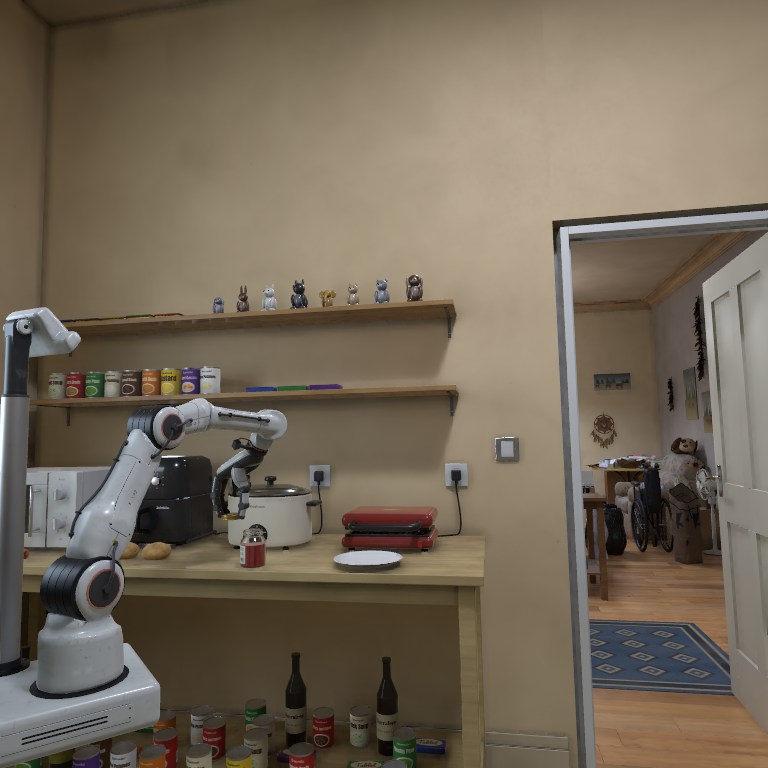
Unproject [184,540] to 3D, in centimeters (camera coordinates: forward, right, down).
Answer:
(201.6, -69.4, 54.5)

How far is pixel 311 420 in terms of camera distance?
229.6 centimetres

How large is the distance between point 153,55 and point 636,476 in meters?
7.318

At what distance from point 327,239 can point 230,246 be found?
420mm

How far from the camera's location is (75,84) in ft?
8.644

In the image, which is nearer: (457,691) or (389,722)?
(389,722)

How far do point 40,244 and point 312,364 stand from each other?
4.539ft

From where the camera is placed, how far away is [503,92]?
2.273 metres

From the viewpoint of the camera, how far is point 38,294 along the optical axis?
2.559m

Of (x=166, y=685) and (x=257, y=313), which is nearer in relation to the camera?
(x=257, y=313)

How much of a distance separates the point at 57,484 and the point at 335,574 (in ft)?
3.545

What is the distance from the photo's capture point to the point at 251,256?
2405 mm

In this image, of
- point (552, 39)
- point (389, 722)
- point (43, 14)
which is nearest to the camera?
point (389, 722)

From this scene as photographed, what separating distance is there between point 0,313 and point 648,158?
2.608 m

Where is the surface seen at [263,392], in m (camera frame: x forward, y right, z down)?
(2.110, -0.439, 0.031)

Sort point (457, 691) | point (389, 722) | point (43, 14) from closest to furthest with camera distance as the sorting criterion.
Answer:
point (389, 722)
point (457, 691)
point (43, 14)

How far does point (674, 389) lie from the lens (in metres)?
7.624

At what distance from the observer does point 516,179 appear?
7.329 feet

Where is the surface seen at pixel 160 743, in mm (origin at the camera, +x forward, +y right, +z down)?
(1832, -706, 1136)

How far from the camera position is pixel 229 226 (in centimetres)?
243.4

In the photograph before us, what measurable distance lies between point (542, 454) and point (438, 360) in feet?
1.706

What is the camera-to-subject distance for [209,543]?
2070mm

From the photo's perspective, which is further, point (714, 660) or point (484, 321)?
point (714, 660)
